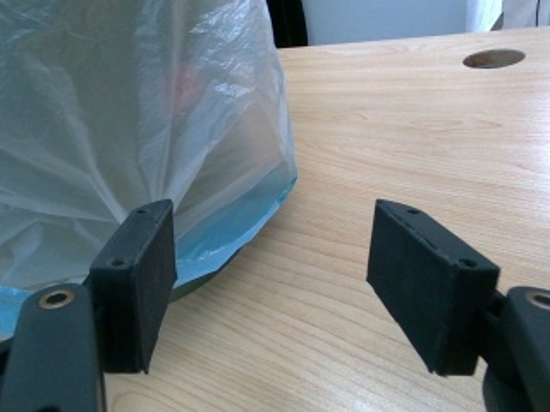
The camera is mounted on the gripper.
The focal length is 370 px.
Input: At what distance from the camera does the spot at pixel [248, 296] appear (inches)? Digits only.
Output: 8.1
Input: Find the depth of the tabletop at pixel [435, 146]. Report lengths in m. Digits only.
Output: 0.282
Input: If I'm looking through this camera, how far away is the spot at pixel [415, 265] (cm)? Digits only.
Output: 8.6
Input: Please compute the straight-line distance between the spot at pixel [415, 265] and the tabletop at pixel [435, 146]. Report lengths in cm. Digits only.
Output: 22.1
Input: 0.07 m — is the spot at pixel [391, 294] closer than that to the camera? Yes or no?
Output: No.
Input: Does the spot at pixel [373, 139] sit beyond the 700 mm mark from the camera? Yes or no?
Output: No.
